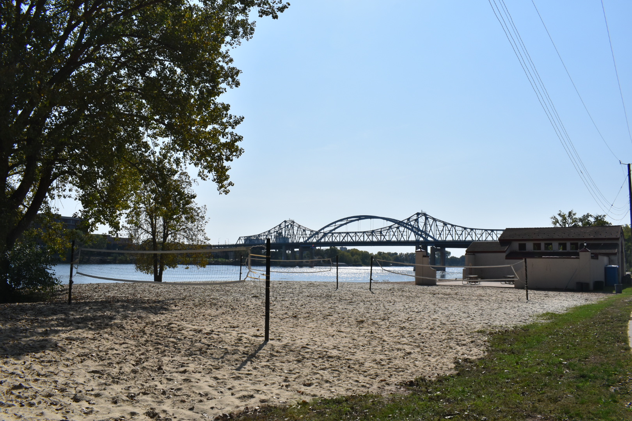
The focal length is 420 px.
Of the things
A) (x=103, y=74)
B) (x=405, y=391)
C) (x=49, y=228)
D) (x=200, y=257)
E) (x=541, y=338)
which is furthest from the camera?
(x=200, y=257)

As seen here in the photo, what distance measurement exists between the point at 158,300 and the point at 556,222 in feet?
228

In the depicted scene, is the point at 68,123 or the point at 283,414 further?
the point at 68,123

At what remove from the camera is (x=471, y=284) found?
96.3 feet

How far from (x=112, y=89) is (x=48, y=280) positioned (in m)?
7.34

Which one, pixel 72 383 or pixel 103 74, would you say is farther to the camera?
pixel 103 74

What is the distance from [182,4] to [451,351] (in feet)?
45.7

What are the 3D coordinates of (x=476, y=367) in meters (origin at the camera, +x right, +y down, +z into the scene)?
(2.67, 2.61, 7.03)

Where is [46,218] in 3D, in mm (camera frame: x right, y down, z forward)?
(-11457, 323, 17953)

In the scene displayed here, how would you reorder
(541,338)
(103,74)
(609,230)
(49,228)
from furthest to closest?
1. (609,230)
2. (49,228)
3. (103,74)
4. (541,338)

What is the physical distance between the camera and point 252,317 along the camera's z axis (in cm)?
1164

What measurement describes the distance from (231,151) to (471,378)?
507 inches

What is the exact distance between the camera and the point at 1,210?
469 inches

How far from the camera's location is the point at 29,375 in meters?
5.67

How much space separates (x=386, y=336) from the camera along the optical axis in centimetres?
968

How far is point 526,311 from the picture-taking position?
14719mm

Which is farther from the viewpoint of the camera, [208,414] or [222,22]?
[222,22]

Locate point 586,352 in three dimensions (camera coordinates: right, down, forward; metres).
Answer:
(4.68, 2.46, 7.32)

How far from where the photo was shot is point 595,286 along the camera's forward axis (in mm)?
27406

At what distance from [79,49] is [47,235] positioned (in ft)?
30.0

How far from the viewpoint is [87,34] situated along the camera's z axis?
1405 centimetres

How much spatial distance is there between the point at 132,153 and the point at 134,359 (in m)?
11.1

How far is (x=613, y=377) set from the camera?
5.77 m
